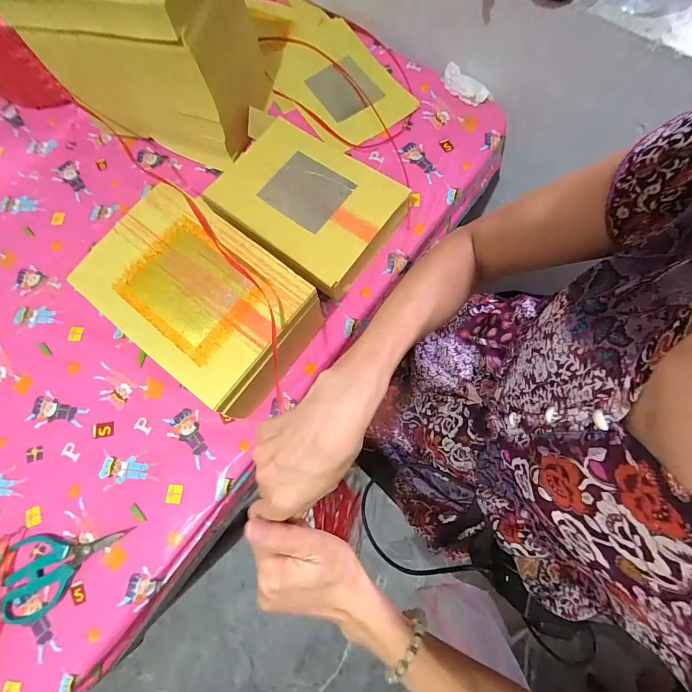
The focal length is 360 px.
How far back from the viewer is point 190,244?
1.294ft

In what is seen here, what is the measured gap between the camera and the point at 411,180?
1.704 ft

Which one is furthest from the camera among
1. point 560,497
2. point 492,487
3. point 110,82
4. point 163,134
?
point 163,134

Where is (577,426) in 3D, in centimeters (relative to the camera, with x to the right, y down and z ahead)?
(15.6, 5.5, 24.0)

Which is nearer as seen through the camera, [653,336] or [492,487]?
[653,336]

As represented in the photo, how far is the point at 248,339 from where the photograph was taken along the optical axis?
365 millimetres

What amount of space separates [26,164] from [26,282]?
0.698 feet

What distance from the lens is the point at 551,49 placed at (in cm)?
46.6

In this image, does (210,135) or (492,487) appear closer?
(492,487)

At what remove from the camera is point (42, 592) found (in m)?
0.396

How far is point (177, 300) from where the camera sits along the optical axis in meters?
0.379

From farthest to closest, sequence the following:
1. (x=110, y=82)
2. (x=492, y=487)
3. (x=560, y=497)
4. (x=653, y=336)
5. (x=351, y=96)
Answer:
(x=351, y=96), (x=110, y=82), (x=492, y=487), (x=560, y=497), (x=653, y=336)

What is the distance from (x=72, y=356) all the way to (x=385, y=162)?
518 millimetres

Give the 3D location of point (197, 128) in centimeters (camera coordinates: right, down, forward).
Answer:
(-20.9, -30.6, 50.0)

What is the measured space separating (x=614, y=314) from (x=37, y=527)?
2.013 ft

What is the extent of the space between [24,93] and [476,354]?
2.779 feet

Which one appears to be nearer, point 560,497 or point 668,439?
point 668,439

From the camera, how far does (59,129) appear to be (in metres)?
0.589

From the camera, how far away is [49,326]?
0.487 m

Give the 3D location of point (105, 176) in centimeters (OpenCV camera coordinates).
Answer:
(-37.8, -26.6, 55.9)

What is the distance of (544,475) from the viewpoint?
255 millimetres

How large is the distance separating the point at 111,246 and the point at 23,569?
0.378m

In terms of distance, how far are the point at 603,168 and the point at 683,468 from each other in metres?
0.209
